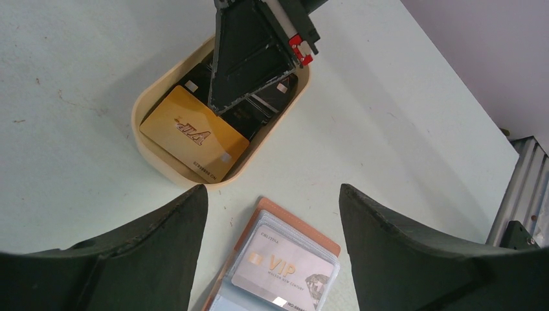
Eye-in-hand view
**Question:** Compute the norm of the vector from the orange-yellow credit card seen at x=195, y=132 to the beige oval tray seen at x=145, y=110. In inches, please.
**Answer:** approximately 1.8 inches

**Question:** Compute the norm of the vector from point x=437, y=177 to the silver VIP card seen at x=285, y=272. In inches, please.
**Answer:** approximately 11.1 inches

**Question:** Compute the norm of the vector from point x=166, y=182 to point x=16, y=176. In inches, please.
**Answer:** approximately 4.2 inches

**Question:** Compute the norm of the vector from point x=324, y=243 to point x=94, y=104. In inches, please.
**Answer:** approximately 10.1 inches

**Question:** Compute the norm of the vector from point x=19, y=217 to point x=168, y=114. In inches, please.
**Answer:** approximately 5.2 inches

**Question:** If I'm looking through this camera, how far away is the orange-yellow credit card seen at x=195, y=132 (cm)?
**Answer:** approximately 25.5 centimetres

